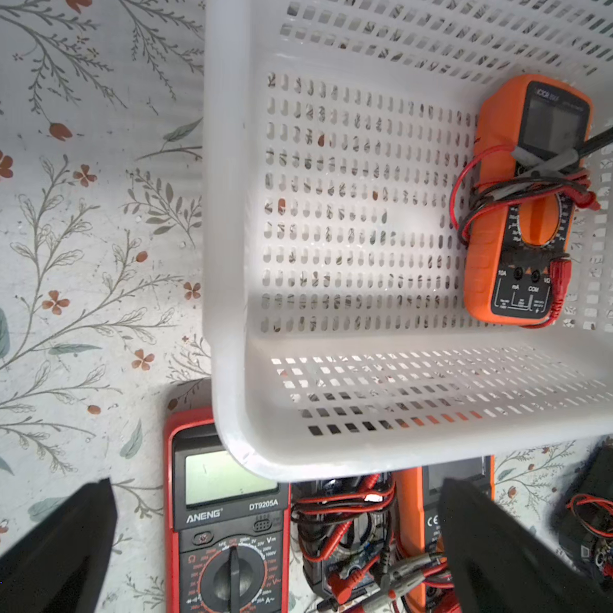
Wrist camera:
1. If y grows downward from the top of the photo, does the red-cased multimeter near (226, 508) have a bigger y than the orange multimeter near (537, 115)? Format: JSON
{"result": "yes"}
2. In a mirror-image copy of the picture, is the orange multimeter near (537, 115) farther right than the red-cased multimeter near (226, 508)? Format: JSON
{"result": "no"}
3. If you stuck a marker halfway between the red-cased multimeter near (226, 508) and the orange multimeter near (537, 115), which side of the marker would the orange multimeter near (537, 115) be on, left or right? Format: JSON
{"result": "right"}
